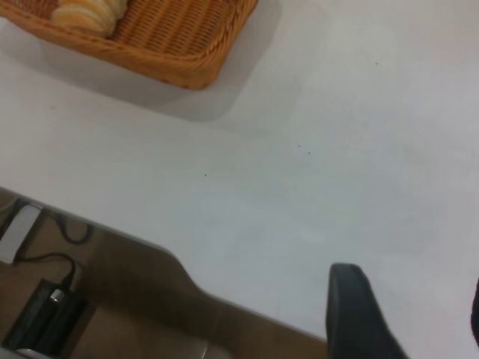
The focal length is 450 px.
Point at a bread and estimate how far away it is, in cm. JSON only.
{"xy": [87, 13], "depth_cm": 47.1}
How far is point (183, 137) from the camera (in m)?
0.477
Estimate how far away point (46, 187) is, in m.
0.458
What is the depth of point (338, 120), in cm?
48.1
